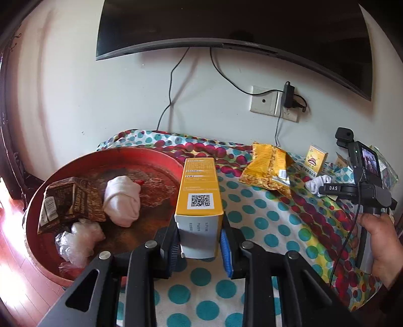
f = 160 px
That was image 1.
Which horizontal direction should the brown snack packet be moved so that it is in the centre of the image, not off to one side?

left

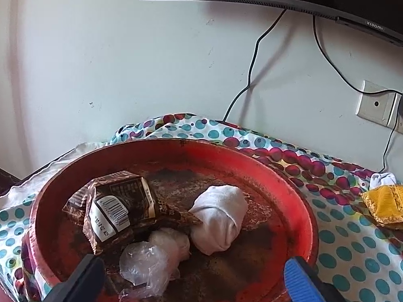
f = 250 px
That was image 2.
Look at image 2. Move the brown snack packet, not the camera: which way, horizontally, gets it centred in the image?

right

